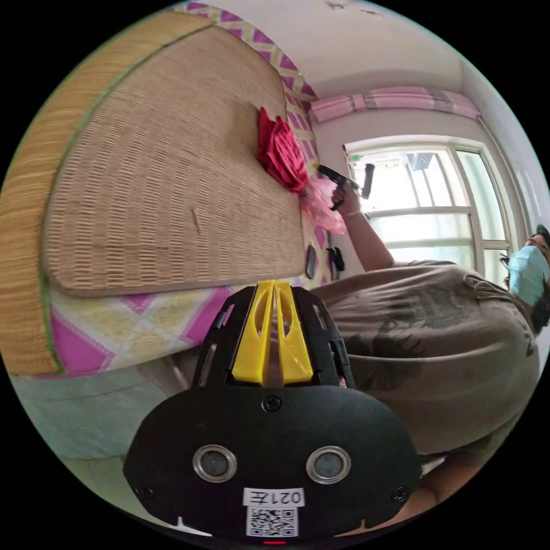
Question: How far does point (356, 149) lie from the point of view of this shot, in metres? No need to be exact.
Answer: 1.08

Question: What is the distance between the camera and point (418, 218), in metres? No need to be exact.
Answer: 1.00

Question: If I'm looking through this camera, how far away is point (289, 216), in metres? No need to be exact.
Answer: 0.71

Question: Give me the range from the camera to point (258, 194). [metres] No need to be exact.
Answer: 0.53

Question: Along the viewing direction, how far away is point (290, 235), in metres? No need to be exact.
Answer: 0.71

